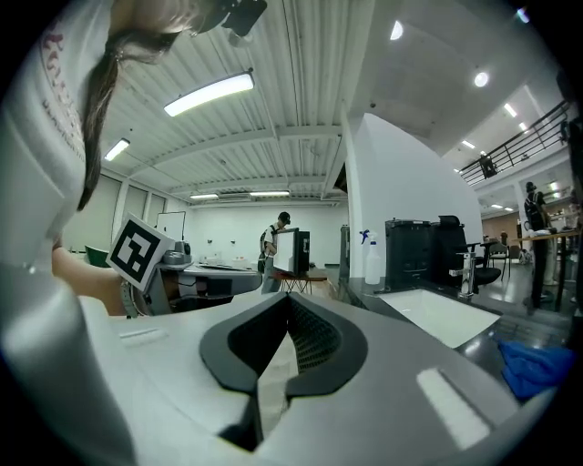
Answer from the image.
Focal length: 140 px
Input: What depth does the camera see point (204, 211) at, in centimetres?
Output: About 464 centimetres.
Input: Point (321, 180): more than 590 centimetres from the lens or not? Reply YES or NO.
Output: NO
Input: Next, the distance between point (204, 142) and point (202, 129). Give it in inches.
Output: It's about 11 inches.
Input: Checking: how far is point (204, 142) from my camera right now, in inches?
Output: Estimated at 80 inches.
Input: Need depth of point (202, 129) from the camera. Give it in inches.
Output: About 70 inches from the camera.
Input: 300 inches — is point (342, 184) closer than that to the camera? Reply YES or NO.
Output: YES
